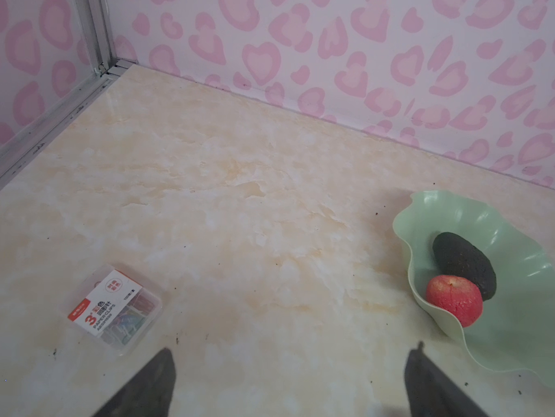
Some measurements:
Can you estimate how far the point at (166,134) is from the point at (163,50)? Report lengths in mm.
213
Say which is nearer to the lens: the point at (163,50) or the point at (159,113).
point at (159,113)
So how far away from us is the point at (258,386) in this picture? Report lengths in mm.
249
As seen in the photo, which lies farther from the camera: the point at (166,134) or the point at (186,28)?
point at (186,28)
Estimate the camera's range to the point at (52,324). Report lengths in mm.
246
